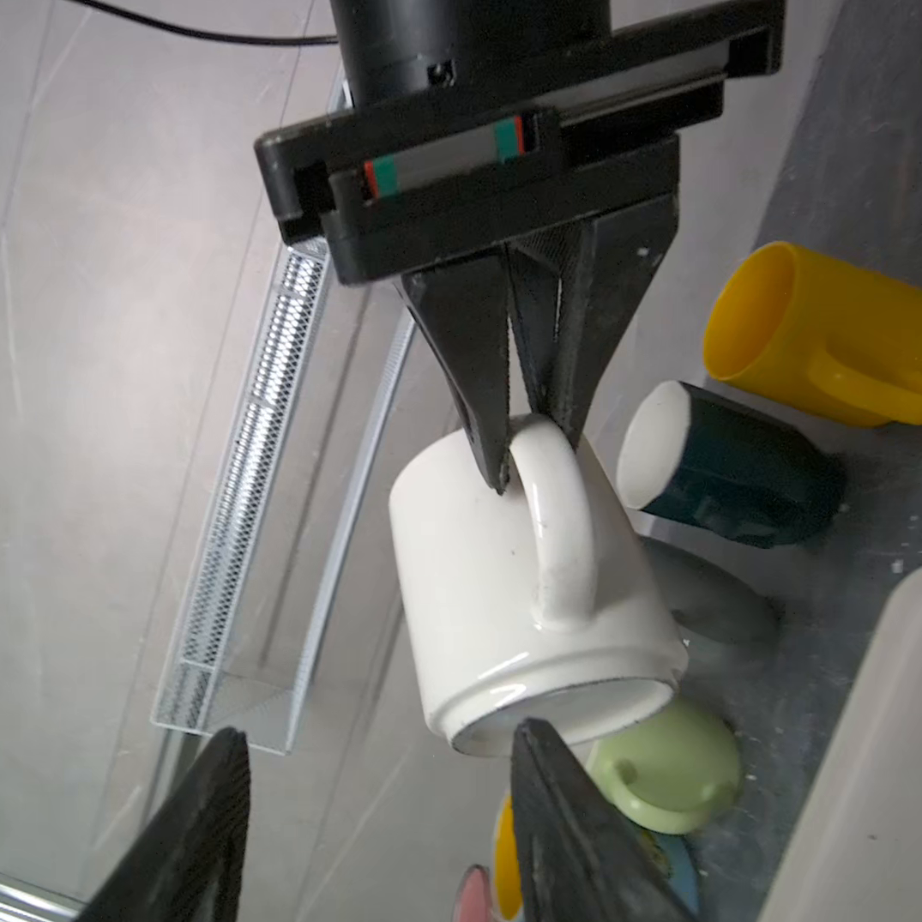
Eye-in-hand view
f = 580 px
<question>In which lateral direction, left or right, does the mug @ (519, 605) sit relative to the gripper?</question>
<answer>Right!</answer>
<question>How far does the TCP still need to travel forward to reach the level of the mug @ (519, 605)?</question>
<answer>0.060 meters ahead.</answer>
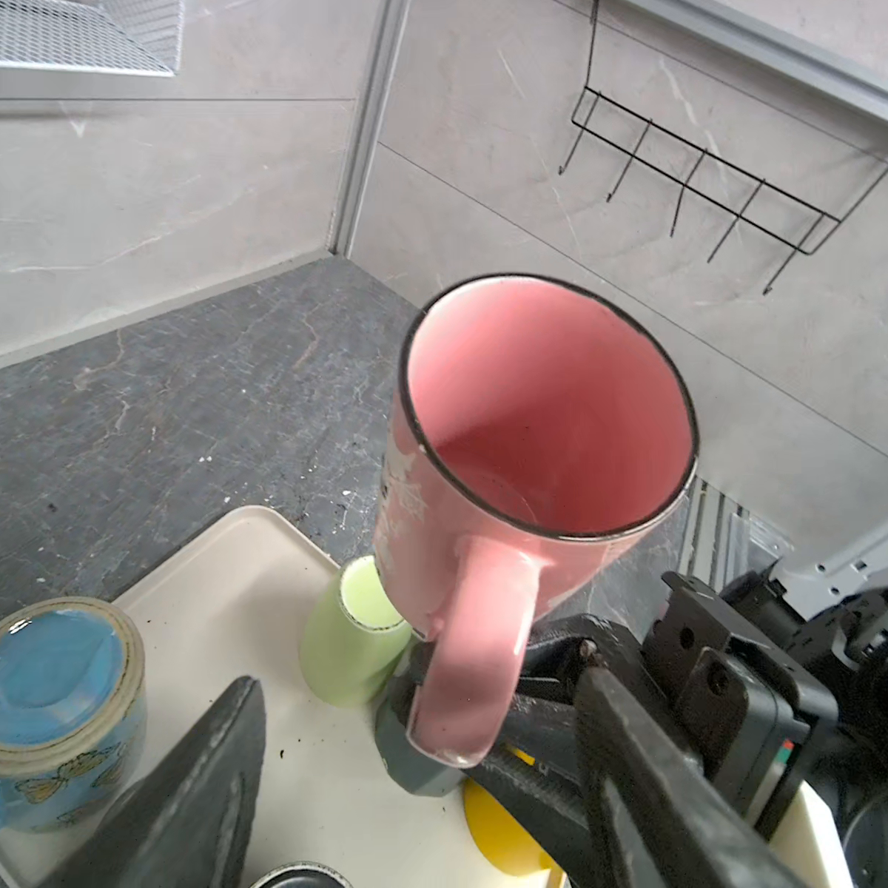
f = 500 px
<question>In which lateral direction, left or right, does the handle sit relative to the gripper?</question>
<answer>Right!</answer>
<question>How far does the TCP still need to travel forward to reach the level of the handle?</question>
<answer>0.012 meters ahead.</answer>
